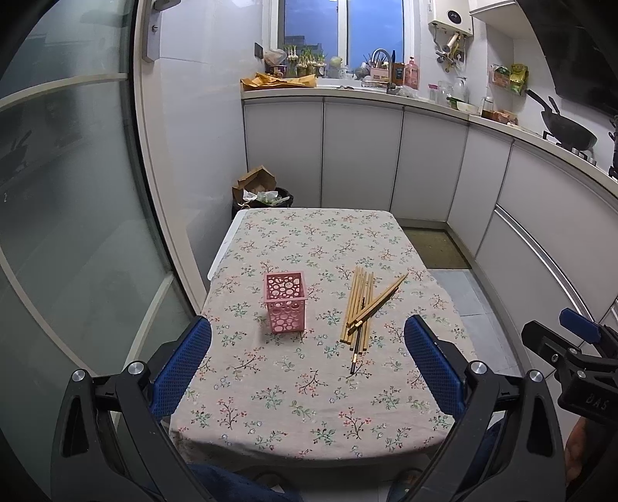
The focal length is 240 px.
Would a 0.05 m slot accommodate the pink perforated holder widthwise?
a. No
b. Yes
a
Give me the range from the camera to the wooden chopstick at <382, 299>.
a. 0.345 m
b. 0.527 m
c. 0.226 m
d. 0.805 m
b
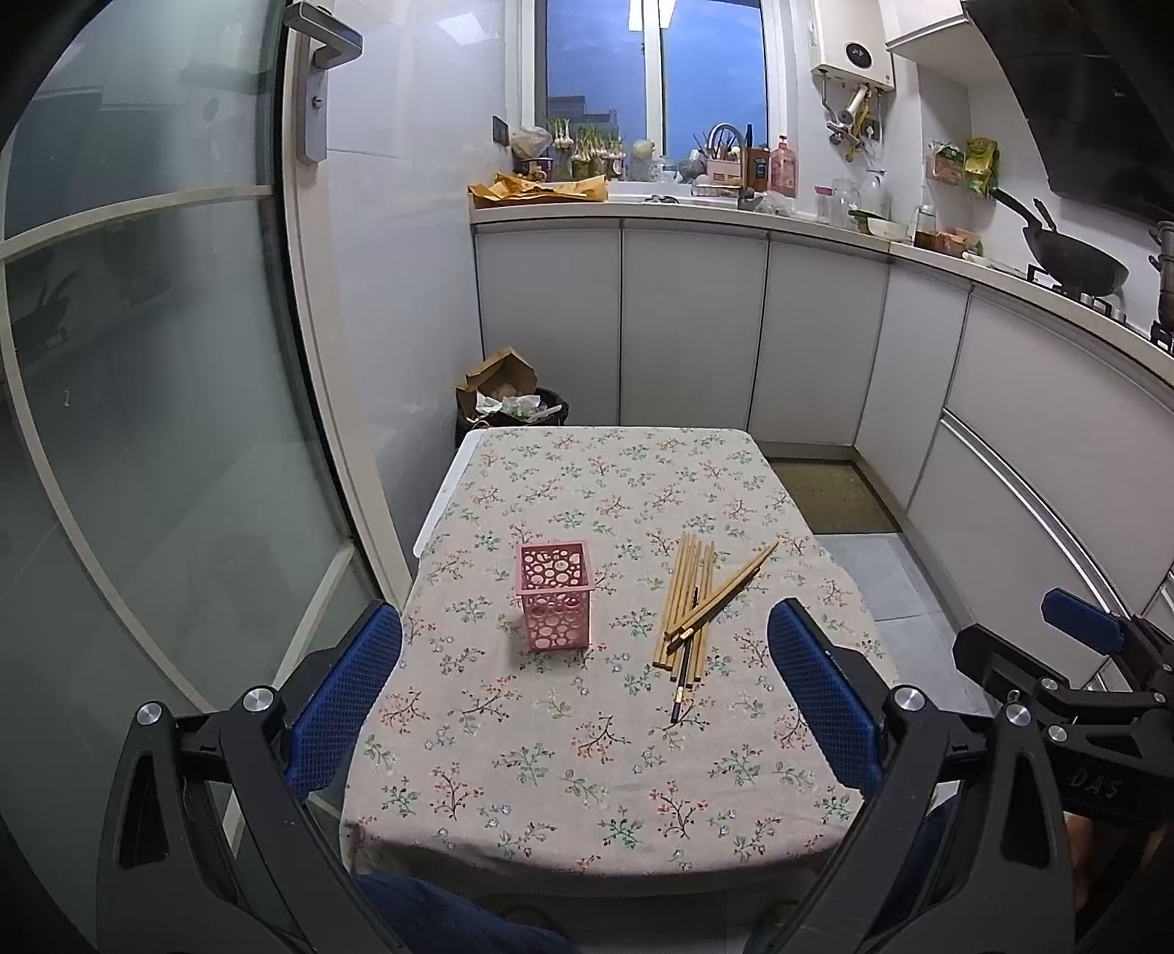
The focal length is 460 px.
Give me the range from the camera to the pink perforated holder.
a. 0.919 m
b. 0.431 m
b
